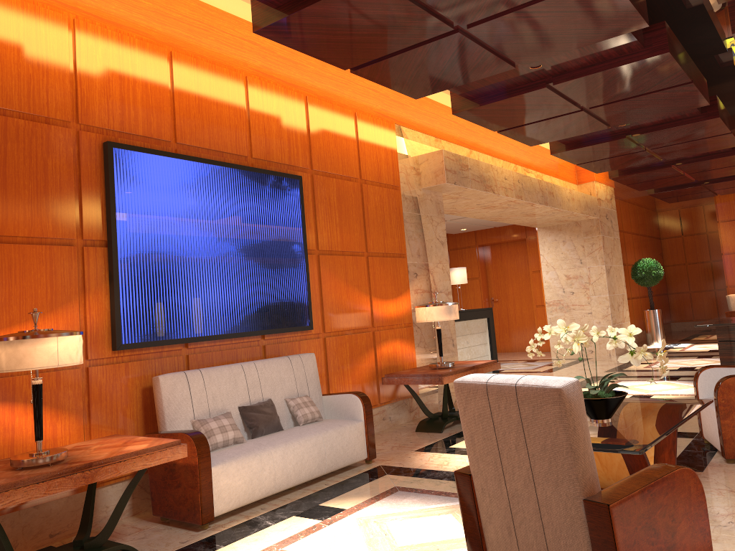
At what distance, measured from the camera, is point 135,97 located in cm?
472

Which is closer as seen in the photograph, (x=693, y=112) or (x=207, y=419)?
(x=207, y=419)

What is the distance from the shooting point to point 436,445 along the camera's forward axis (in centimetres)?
574

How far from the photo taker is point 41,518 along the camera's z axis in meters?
3.87

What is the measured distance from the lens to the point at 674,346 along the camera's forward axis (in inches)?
533

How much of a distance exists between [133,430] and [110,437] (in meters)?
0.41

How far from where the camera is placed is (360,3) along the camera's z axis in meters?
4.23

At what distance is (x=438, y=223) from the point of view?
822 centimetres

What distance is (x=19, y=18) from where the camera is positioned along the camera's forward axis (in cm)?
410

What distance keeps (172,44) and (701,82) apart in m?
5.55

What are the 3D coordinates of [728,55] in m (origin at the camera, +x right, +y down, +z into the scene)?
(4.67, -2.52, 8.24)

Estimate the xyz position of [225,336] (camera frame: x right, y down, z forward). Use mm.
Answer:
(-1125, 689, 5049)

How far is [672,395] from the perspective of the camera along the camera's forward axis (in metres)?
7.35

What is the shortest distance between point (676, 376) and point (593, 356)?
378 centimetres

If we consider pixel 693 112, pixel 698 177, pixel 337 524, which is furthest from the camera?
pixel 698 177

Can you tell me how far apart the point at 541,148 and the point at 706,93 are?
442cm

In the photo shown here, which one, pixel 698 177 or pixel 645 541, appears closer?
pixel 645 541

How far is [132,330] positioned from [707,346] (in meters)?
12.1

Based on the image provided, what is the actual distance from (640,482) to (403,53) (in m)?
3.82

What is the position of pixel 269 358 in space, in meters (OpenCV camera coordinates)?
(-0.84, 0.93, 5.48)

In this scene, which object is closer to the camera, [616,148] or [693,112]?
[693,112]

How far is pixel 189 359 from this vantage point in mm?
4813

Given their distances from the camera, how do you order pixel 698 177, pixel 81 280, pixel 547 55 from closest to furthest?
1. pixel 81 280
2. pixel 547 55
3. pixel 698 177
